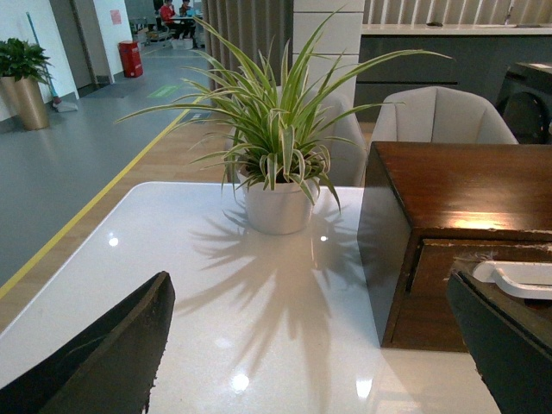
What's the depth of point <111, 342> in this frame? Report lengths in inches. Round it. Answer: 3 in
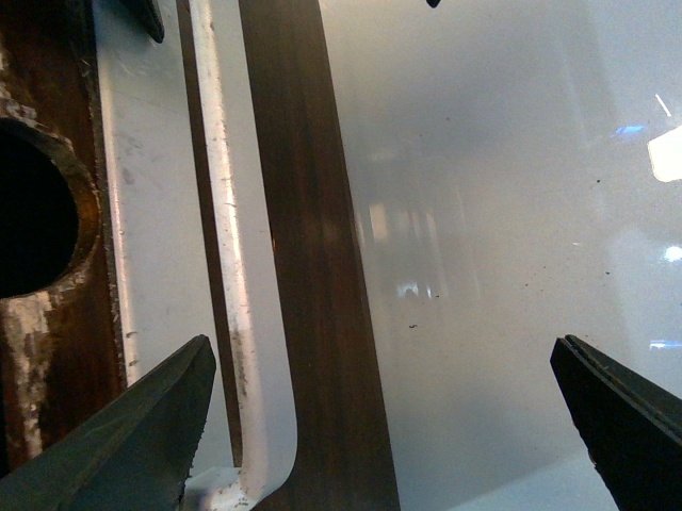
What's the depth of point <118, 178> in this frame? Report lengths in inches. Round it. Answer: 4 in
